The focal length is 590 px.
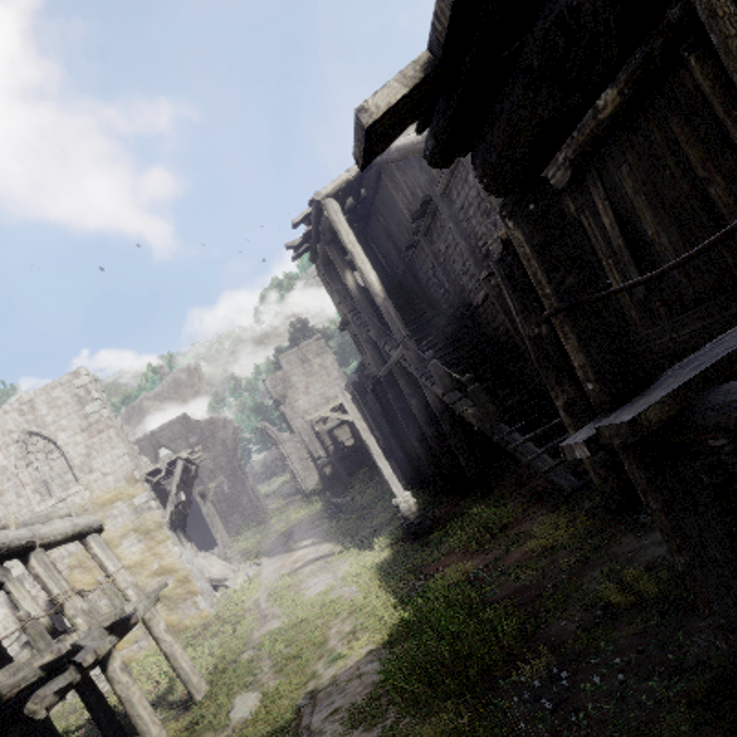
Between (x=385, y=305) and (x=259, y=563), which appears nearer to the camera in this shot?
(x=385, y=305)

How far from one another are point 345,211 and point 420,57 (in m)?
18.0

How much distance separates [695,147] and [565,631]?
17.3ft

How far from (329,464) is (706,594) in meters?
41.5

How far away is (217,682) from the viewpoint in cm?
1229

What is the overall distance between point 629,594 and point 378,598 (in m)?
6.19

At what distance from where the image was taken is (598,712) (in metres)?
5.20

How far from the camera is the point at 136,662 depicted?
20.5m

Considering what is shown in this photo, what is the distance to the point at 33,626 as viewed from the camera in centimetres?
881

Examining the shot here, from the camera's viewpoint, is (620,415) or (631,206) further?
(631,206)

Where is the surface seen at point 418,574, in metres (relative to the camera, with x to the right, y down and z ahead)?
(1.06, 4.61, 12.90)

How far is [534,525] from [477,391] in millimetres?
3596

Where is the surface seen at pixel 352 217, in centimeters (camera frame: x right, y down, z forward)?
(-70, -540, 2183)

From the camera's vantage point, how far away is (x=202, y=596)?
71.4 feet

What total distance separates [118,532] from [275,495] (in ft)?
113

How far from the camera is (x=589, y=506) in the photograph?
1090 centimetres

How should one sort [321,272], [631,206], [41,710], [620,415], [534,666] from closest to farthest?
[620,415], [534,666], [631,206], [41,710], [321,272]

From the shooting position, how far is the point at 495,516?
44.4ft

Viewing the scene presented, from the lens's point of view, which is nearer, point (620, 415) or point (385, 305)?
point (620, 415)

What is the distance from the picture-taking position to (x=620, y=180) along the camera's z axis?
22.8ft

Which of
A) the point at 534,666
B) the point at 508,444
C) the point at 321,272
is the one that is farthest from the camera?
the point at 321,272

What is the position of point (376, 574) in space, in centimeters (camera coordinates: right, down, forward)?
(15, 517, 1437)

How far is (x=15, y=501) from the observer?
21124 millimetres
